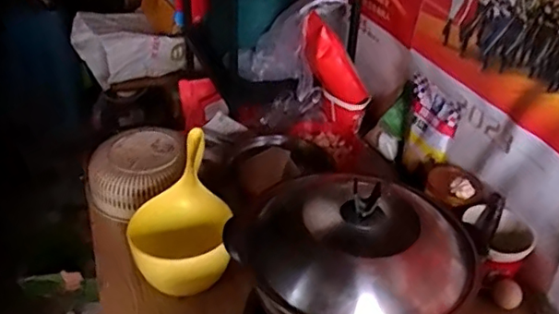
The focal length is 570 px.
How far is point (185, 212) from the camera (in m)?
0.918
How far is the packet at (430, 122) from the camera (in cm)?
114.3
